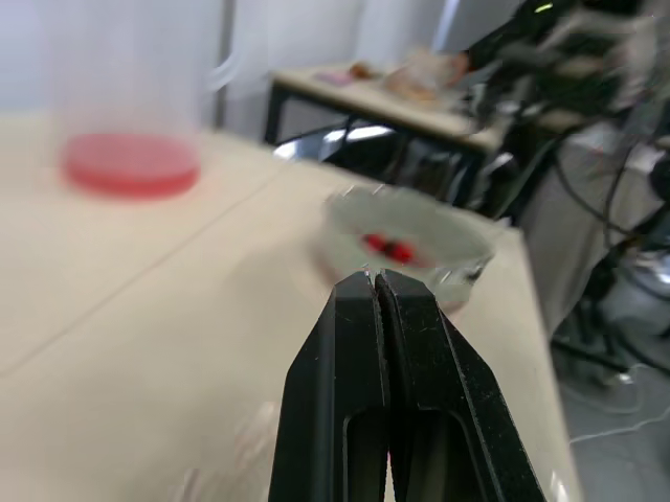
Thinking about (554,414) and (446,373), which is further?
(554,414)

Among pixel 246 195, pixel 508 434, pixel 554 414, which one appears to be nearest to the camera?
pixel 508 434

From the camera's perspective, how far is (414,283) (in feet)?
0.264

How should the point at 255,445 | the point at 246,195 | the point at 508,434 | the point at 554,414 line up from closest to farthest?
the point at 508,434 < the point at 255,445 < the point at 554,414 < the point at 246,195

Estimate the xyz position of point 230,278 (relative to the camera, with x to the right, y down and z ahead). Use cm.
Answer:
(-9.8, 2.1, 37.7)

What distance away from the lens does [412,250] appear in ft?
1.528

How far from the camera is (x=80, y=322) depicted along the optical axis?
29.6cm

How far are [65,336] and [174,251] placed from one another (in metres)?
0.131

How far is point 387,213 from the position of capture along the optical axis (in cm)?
48.9

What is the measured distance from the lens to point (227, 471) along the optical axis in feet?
0.741

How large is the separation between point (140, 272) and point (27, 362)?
116 mm

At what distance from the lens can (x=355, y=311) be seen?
2.81 inches

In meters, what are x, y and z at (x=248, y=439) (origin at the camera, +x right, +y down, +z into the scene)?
(-0.054, 0.110, 0.246)

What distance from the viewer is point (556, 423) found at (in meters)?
0.322

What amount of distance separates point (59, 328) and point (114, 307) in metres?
0.039

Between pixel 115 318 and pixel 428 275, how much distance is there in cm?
24.9

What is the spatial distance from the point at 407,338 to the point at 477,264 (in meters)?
0.350

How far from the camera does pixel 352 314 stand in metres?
0.070

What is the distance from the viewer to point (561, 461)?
291 millimetres

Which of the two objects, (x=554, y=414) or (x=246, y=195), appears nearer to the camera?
(x=554, y=414)

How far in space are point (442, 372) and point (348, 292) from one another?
2.3 centimetres

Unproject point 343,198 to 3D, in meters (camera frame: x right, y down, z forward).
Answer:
(0.006, -0.062, 0.447)

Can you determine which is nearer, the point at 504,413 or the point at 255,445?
the point at 504,413
